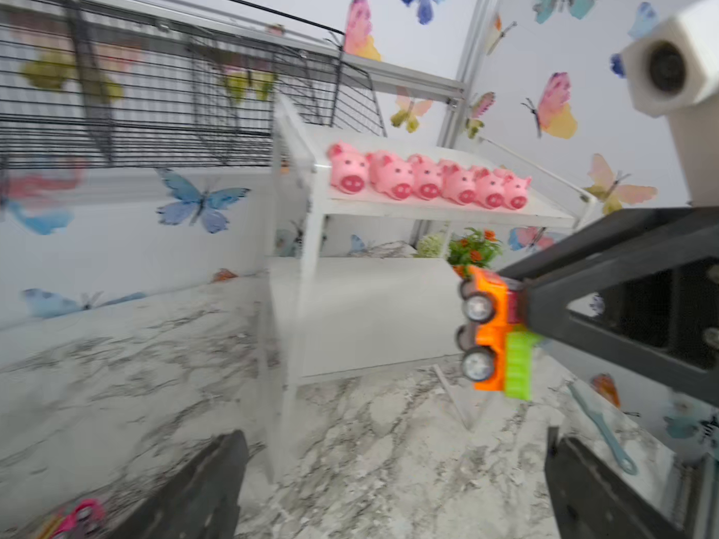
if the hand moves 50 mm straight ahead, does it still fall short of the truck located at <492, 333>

no

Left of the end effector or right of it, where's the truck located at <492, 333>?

right

